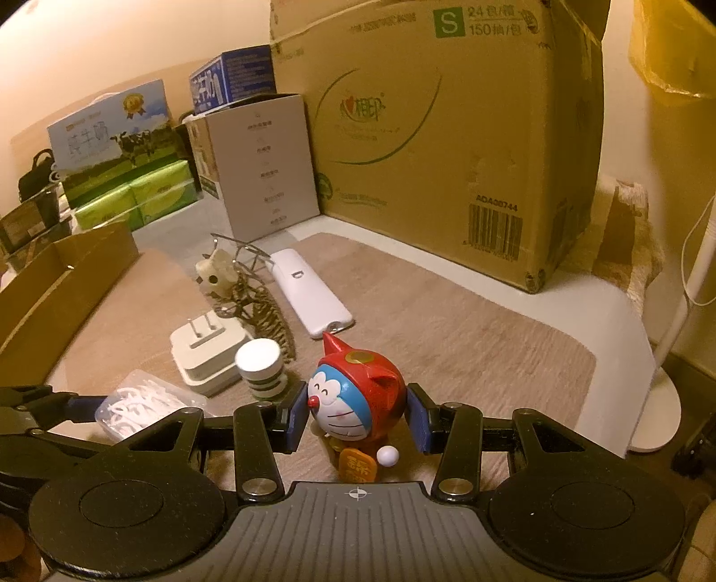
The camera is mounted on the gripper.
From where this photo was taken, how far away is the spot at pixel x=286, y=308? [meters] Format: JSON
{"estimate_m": 0.302}
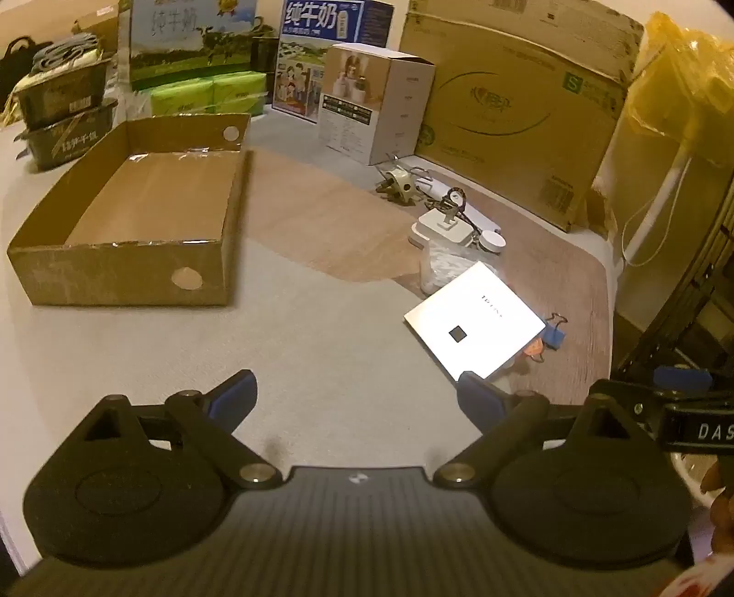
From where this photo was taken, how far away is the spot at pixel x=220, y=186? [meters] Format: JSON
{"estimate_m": 0.401}
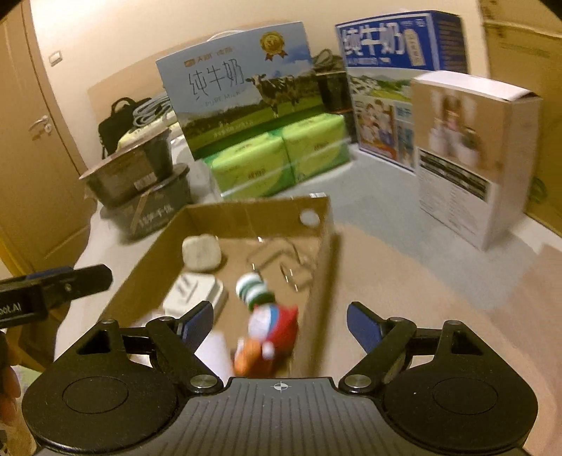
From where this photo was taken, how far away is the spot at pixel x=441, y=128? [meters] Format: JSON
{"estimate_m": 0.231}
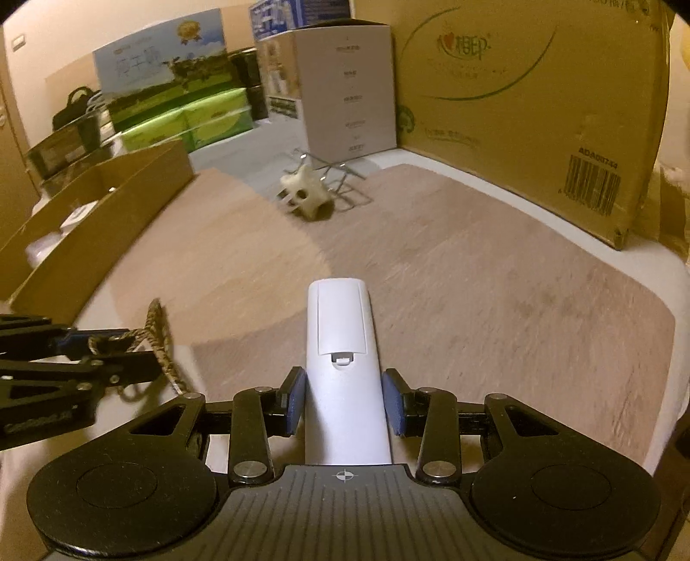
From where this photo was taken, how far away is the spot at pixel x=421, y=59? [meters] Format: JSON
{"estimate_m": 0.295}
